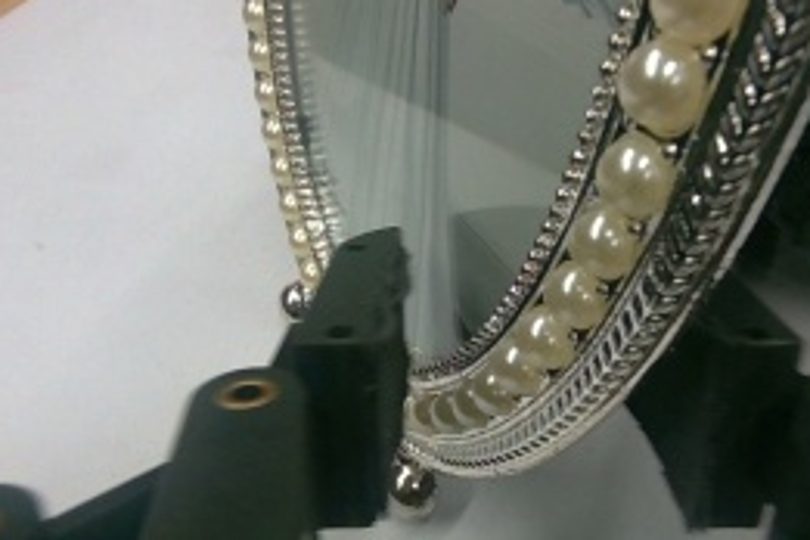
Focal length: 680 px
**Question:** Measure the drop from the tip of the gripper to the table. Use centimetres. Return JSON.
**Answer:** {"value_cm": 4.3}

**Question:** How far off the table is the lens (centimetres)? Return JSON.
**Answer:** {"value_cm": 12.7}

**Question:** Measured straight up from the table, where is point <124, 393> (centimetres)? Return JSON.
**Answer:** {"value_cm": 0.0}

